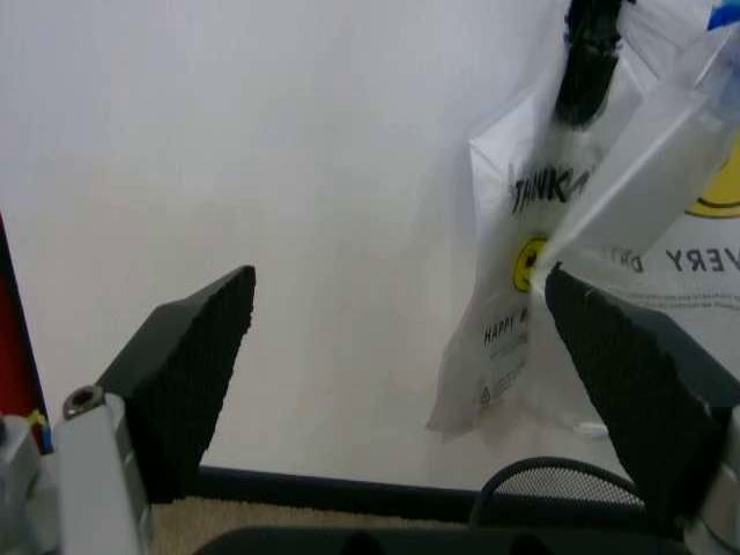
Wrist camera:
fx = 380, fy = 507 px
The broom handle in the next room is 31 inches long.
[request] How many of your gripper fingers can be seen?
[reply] Two
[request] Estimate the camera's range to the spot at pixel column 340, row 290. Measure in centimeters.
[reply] 56 cm
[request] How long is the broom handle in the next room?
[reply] It is 31 inches long.
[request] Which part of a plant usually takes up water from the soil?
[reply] The roots
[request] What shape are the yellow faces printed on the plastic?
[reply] They are round.
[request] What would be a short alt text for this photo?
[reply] Gripper above printed plastic on a white surface
